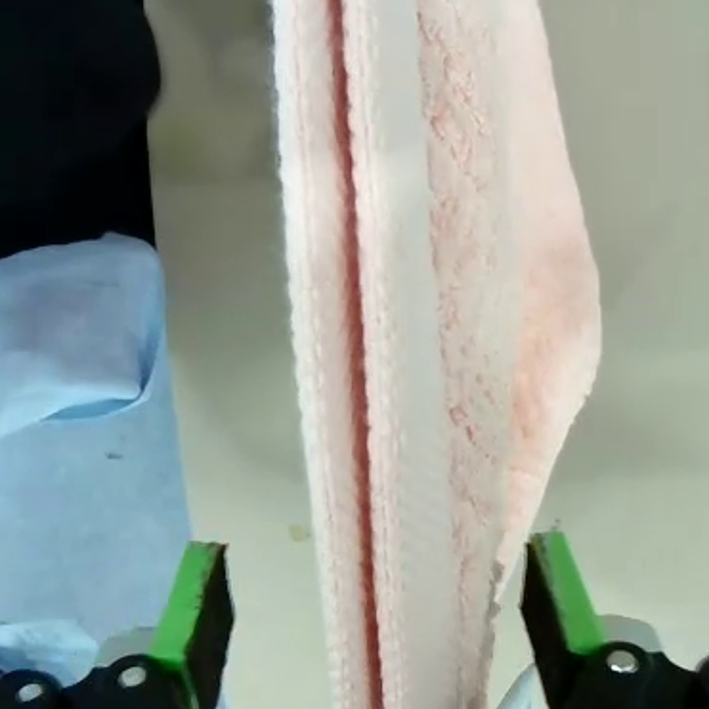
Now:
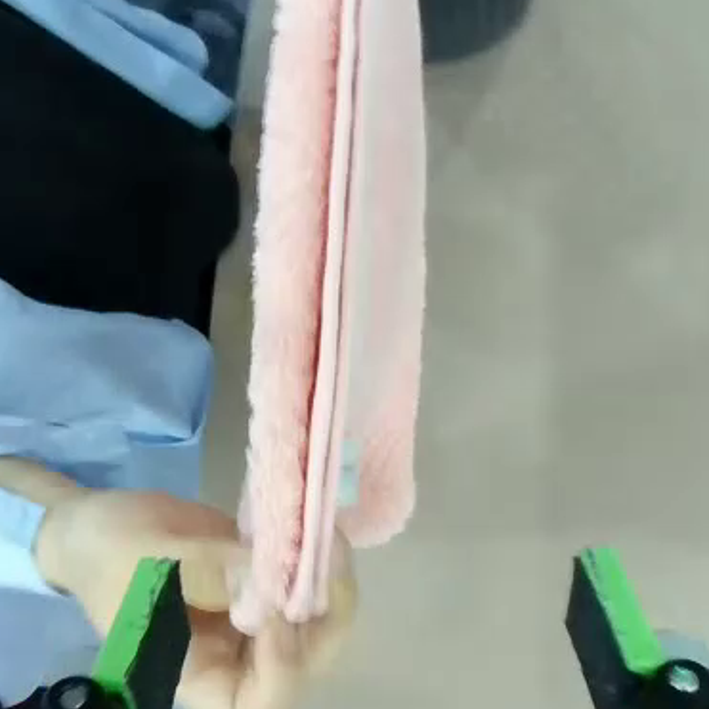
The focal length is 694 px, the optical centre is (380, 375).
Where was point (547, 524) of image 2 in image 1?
[596, 384]
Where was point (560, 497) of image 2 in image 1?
[612, 352]
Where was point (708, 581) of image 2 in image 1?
out of view
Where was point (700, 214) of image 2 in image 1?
out of view
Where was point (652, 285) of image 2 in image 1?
out of view
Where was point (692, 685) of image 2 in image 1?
on the gripper
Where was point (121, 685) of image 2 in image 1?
on the gripper
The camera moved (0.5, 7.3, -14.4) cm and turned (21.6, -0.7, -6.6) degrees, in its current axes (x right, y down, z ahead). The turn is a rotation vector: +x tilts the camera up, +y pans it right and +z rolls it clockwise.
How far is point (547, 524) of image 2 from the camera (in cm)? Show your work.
Match in image 1: (596, 384)
Lens distortion: too large to triangulate
Estimated depth ≈ 59.3 cm
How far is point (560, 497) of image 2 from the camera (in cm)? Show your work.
Match in image 1: (612, 352)
Lens distortion: too large to triangulate
Estimated depth ≈ 59.3 cm
